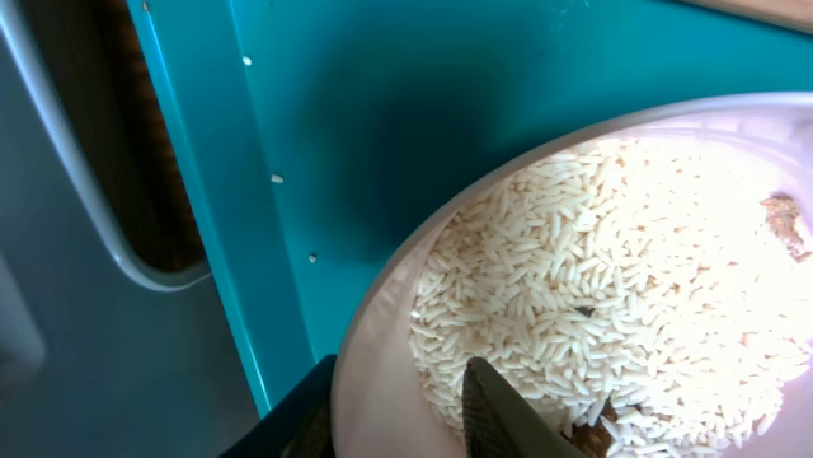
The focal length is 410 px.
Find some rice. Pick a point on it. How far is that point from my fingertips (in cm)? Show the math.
Where the fingertips would meet: pixel (402, 379), depth ≈ 9.5 cm
Rice: pixel (597, 281), depth ≈ 9.4 cm
Forward = object depth - fingertip depth = 9.4 - 9.5 = -0.1 cm
Right of the fingertips ≈ 4.5 cm
Down from the fingertips ≈ -2.2 cm
Total distance = sqrt(forward^2 + right^2 + down^2) = sqrt((-0.1)^2 + 4.5^2 + (-2.2)^2) = 5.0 cm
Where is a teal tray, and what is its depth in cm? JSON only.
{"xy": [394, 93], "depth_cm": 9.9}
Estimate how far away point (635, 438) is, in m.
0.099
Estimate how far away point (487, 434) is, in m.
0.072
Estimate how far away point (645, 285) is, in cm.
9.4
